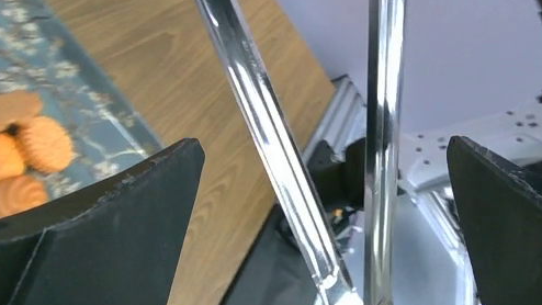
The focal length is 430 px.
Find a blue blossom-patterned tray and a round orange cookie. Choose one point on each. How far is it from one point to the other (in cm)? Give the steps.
Blue blossom-patterned tray: pixel (24, 49), depth: about 36.9 cm
Round orange cookie: pixel (44, 142), depth: about 33.0 cm
Offset across the image: about 8.8 cm
Depth offset = 36.9 - 33.0 = 3.9 cm
Straight-line distance = sqrt(offset across the image^2 + depth offset^2) = sqrt(8.8^2 + 3.9^2) = 9.6 cm
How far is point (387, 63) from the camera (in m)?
0.128
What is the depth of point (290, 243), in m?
0.554
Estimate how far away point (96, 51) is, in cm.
43.3
